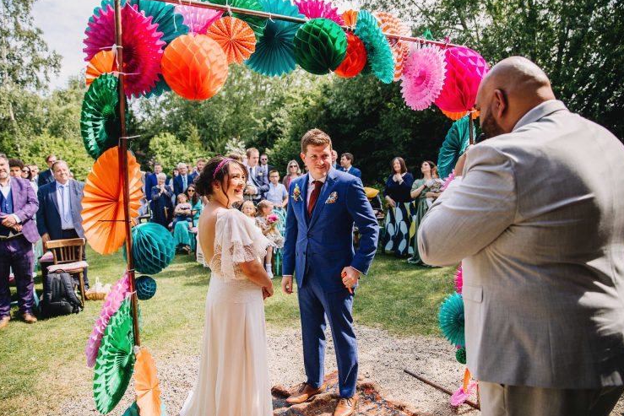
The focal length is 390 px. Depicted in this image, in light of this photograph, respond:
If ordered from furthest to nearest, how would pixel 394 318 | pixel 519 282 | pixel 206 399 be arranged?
pixel 394 318, pixel 206 399, pixel 519 282

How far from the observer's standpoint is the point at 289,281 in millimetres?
3456

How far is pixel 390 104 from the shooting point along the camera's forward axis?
54.6 ft

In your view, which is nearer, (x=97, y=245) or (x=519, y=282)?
(x=519, y=282)

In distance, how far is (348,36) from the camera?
3138 millimetres

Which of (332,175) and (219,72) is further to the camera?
(332,175)

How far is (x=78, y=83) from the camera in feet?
150

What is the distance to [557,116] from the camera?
4.88 ft

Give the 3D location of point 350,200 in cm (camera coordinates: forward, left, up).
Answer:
(314, -31, 6)

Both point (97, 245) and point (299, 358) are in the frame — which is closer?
point (97, 245)

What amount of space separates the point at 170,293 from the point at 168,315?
1.19 m

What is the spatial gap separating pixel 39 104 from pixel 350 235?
24.2 m

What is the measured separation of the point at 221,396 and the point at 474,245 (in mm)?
2092

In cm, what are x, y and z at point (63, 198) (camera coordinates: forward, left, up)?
(677, 429, 16)

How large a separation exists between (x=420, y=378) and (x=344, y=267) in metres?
1.52

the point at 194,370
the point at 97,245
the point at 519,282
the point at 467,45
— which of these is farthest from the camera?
the point at 467,45

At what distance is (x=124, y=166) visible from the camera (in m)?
2.41

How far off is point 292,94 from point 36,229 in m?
18.5

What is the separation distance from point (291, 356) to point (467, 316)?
3090mm

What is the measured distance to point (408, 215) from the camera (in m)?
8.98

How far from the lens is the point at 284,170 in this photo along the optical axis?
19924 mm

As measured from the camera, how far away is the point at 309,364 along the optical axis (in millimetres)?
3411

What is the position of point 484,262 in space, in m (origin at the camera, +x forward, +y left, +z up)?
(1.56, -0.68, -0.21)
